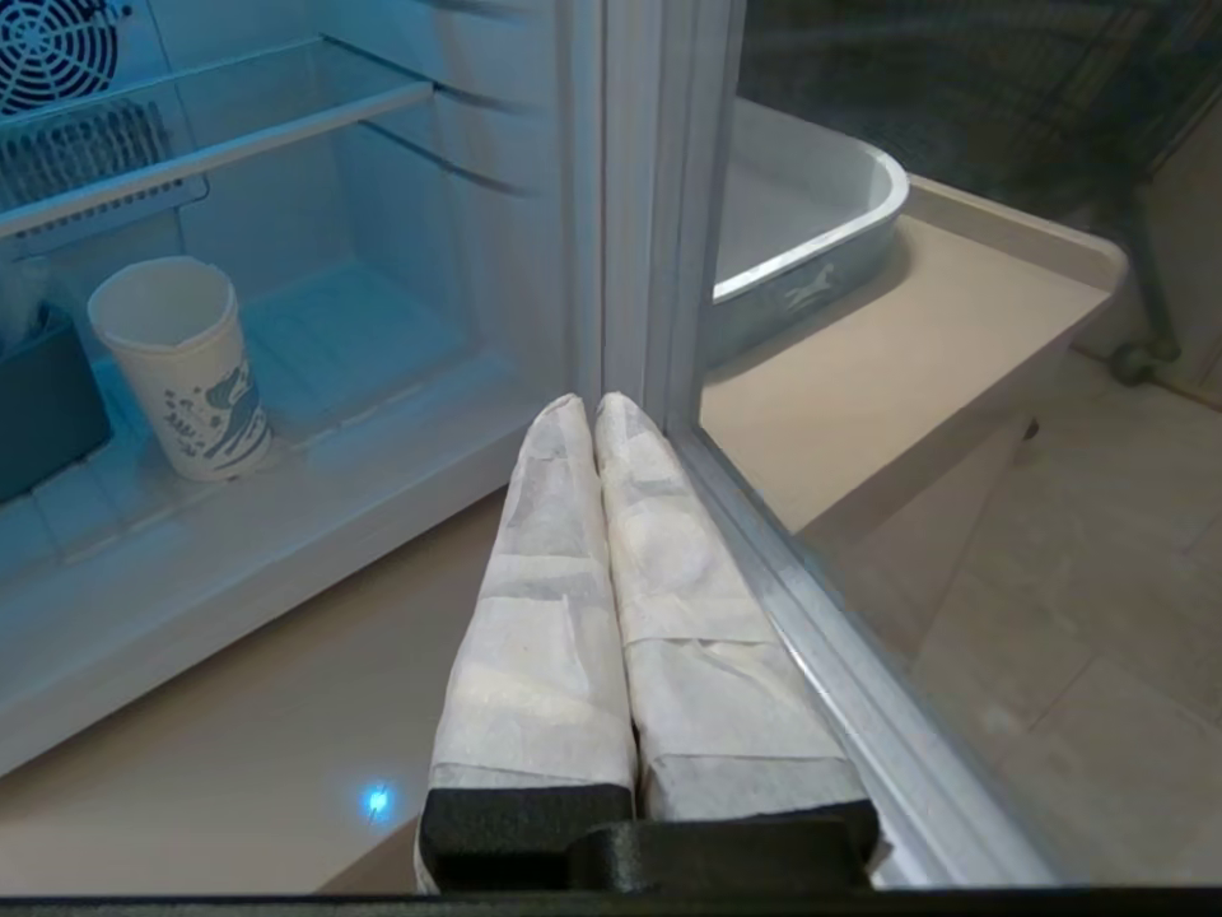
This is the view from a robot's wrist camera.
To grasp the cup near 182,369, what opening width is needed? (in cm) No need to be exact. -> 6cm wide.
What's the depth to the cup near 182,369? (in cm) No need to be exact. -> Its depth is about 38cm.
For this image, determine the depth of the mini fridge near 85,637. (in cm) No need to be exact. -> Roughly 38cm.
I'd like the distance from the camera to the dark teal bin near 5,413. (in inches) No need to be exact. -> Close to 17in.
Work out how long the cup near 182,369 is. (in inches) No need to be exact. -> I'd say 5in.
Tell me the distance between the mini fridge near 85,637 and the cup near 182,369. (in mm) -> About 131mm apart.
